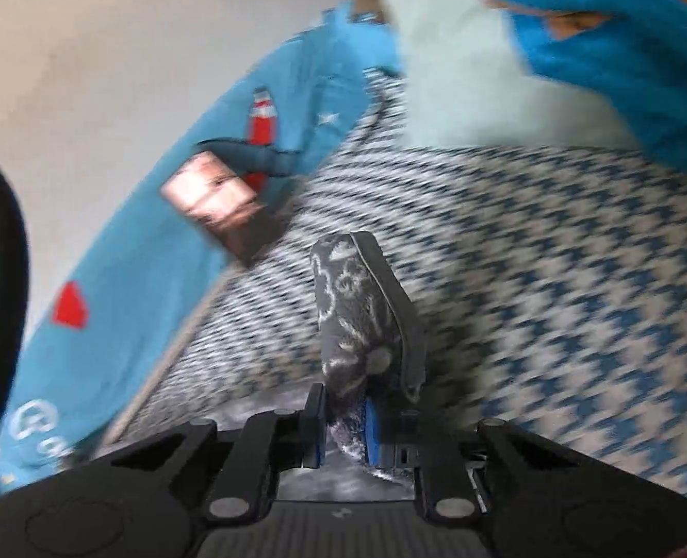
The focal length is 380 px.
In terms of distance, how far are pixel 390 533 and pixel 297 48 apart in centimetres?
56.8

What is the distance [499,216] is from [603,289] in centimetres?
9.6

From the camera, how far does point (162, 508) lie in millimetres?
48

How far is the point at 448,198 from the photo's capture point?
0.939ft

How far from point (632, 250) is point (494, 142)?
0.159m

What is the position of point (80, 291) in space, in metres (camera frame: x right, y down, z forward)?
(-0.325, 0.010, 0.397)

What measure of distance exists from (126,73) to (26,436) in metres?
0.524

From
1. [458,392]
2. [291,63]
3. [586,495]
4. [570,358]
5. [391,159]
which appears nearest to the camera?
[586,495]

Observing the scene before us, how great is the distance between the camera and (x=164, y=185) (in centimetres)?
43.3

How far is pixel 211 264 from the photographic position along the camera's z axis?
0.449 meters

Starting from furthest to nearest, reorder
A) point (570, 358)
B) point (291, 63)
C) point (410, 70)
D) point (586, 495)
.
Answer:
point (291, 63), point (410, 70), point (570, 358), point (586, 495)

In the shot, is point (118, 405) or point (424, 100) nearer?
point (424, 100)

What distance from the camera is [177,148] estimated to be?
0.442 meters

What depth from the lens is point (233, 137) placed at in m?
0.456

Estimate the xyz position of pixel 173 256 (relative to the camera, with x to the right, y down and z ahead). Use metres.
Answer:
(-0.205, -0.029, 0.435)

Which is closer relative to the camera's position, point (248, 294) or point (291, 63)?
point (248, 294)

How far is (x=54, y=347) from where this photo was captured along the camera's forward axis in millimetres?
381

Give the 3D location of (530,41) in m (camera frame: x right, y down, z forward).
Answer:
(0.106, -0.137, 0.170)

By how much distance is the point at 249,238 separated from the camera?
1.410 feet

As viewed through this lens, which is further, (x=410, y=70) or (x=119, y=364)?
(x=119, y=364)

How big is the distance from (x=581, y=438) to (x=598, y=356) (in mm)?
38

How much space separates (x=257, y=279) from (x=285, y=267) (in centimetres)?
4.1

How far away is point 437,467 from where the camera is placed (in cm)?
6.4
